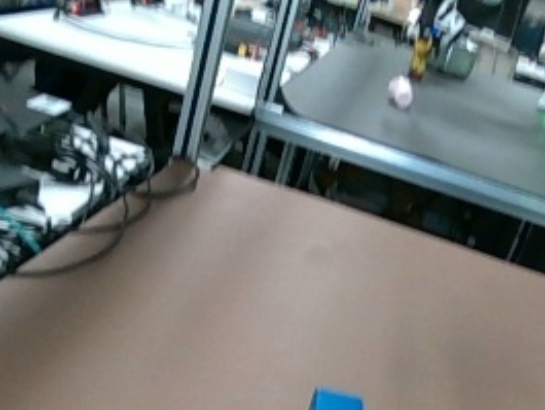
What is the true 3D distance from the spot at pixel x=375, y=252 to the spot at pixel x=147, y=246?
about 407 mm

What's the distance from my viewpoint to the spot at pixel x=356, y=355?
about 963 mm

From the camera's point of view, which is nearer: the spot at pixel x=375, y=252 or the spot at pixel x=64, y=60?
the spot at pixel x=375, y=252

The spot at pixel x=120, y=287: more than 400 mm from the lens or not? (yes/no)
yes

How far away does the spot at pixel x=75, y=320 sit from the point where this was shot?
about 871 mm

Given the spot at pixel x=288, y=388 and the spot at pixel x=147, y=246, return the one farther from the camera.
the spot at pixel x=147, y=246

